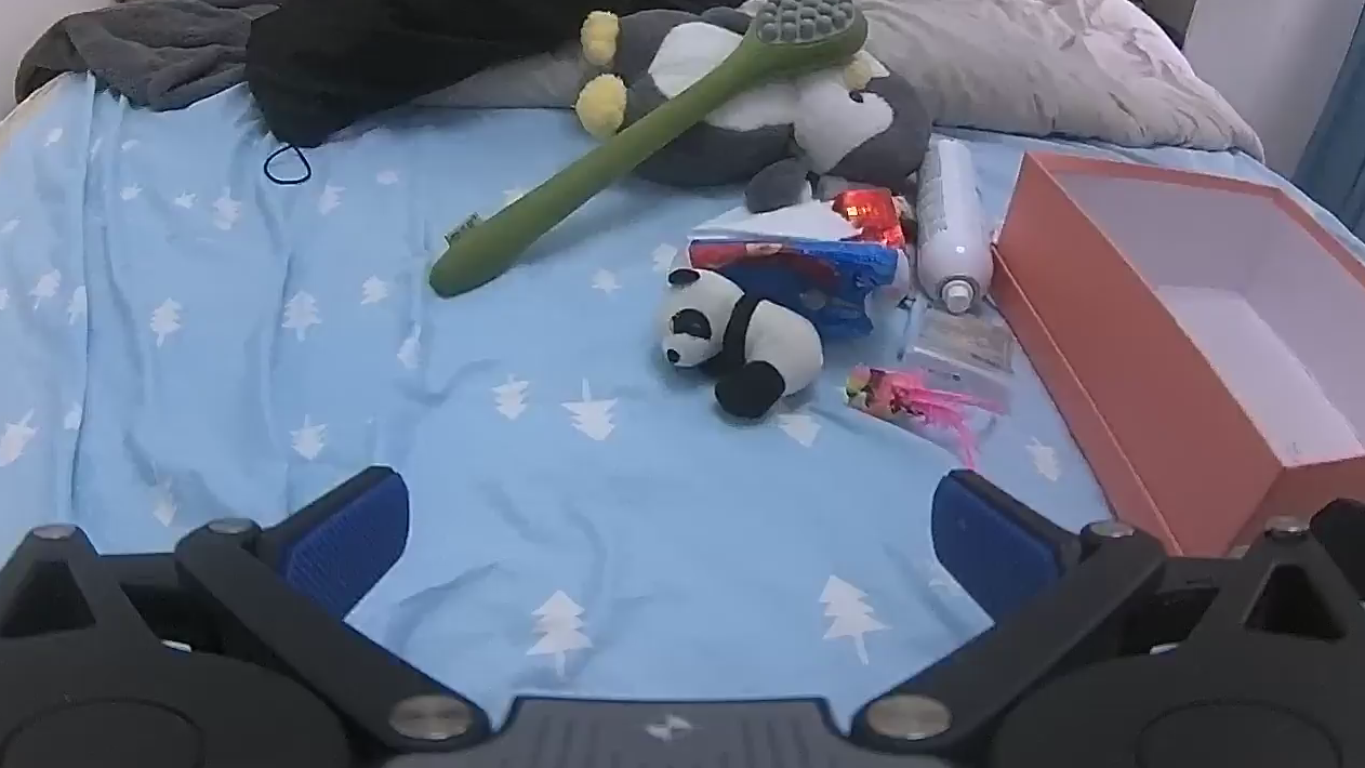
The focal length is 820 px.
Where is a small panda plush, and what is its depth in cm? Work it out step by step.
Pixel: (760, 348)
Edges: (662, 311), (806, 385)
Apparent size = sqrt((806 - 662)^2 + (385 - 311)^2) = 162 px
Actual size ≈ 10.0 cm
Distance from the camera = focal length * actual size / apparent size = 820 * 10.0 / 162 = 50.6 cm
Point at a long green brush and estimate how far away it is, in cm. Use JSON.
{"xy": [809, 26], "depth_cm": 68.1}
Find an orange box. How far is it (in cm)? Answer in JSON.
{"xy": [1350, 402], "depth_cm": 51.2}
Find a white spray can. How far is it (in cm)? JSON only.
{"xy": [953, 266], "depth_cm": 58.8}
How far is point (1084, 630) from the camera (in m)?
0.070
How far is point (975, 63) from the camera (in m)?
0.837
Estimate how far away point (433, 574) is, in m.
0.374
